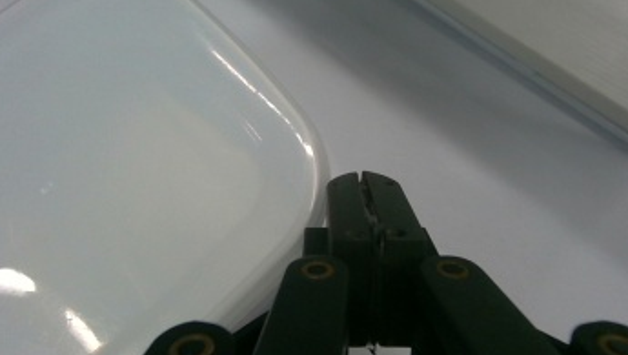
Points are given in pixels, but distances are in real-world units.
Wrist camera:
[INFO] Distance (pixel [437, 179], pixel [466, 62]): 54 millimetres
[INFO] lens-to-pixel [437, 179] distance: 158 millimetres
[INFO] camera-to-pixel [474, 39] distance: 168 millimetres
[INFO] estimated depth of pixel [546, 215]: 149 millimetres
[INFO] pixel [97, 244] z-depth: 169 millimetres
